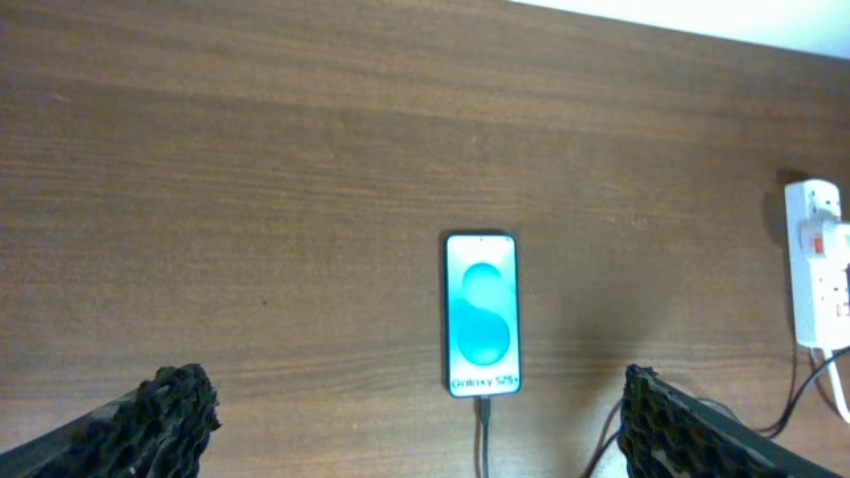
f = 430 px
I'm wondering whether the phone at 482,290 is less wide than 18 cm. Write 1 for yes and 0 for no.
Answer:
1
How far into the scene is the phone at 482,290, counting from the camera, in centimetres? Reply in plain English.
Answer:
Relative to the camera, the phone at 482,290 sits at a depth of 43.1 cm.
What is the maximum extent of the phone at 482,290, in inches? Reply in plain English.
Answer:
The longest measurement of the phone at 482,290 is around 6.2 in.
